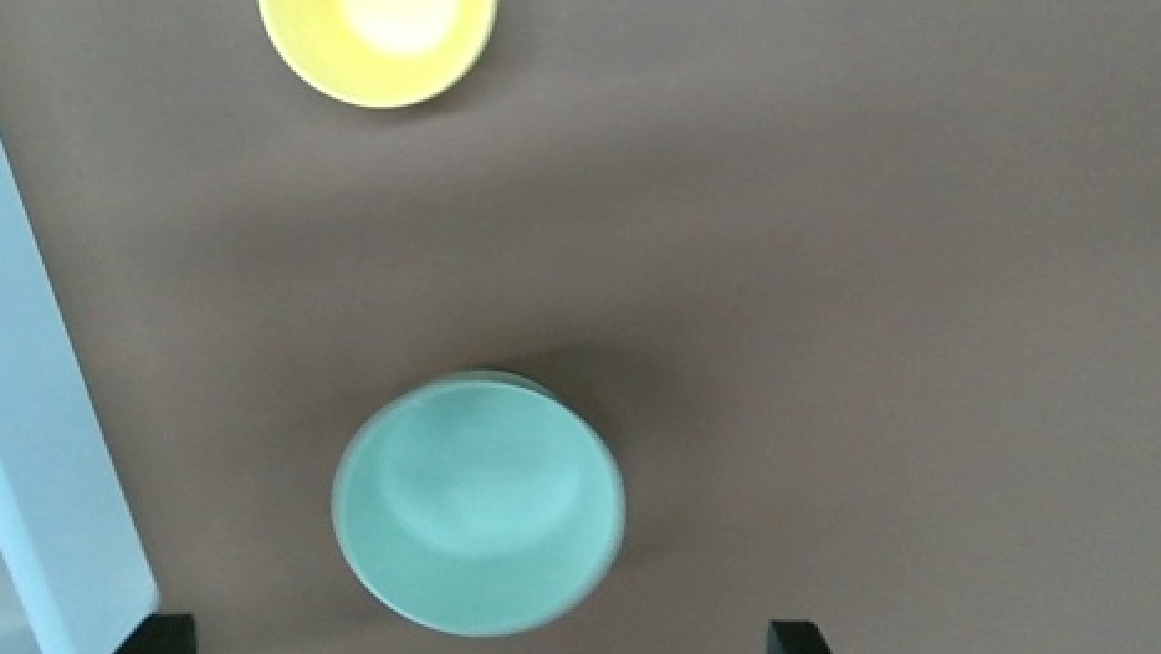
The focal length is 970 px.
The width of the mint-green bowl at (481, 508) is 0.12 metres.
